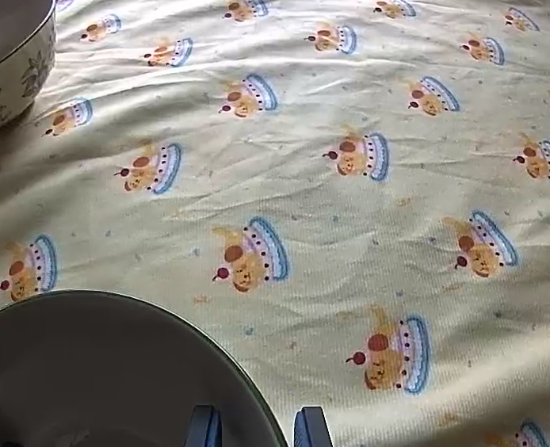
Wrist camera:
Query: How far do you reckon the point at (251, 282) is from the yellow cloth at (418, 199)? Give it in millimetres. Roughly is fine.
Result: About 101 millimeters
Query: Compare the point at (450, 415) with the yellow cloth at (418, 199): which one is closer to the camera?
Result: The point at (450, 415)
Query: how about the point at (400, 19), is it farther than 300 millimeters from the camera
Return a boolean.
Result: True
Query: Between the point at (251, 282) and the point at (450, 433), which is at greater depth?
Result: The point at (251, 282)
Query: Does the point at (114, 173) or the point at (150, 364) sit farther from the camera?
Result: The point at (114, 173)
